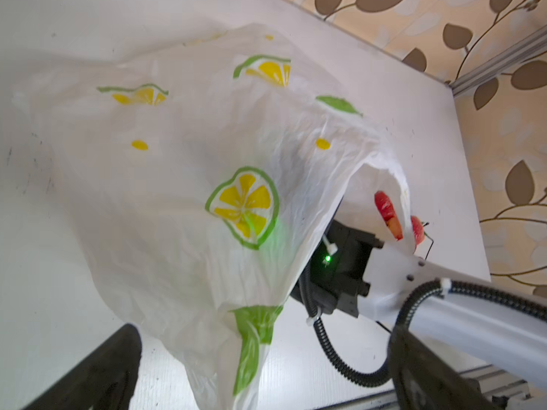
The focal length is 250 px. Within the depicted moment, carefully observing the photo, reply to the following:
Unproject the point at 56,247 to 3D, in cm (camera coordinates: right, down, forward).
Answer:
(-24.4, 4.5, 26.9)

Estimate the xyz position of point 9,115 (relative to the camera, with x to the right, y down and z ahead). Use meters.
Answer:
(-0.306, -0.097, 0.273)

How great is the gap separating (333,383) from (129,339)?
0.400 metres

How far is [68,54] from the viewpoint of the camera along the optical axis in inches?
12.39

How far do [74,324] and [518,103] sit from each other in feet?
3.482

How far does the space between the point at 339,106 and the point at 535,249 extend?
74.1 cm

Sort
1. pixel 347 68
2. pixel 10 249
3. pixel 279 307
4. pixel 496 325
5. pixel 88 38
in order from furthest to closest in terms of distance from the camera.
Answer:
pixel 347 68 → pixel 88 38 → pixel 10 249 → pixel 496 325 → pixel 279 307

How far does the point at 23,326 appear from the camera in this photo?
0.245 m

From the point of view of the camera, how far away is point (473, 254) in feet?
2.116

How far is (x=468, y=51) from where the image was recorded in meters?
0.706

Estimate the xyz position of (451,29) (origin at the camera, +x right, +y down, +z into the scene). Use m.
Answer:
(0.450, -0.416, 0.640)

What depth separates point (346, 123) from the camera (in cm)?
22.3

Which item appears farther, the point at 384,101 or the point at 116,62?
the point at 384,101

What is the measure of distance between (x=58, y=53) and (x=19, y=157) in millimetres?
140

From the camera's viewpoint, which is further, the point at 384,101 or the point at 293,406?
the point at 384,101

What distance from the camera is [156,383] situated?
28.7 centimetres

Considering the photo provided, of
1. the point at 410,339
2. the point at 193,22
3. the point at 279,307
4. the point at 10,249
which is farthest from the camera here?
the point at 193,22

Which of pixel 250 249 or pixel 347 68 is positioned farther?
pixel 347 68

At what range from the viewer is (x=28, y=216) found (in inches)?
10.37

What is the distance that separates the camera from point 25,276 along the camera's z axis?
25.3 cm

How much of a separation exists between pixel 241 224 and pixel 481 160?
87.4 centimetres

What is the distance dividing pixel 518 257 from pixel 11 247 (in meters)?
1.006

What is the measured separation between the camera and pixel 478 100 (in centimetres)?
78.6
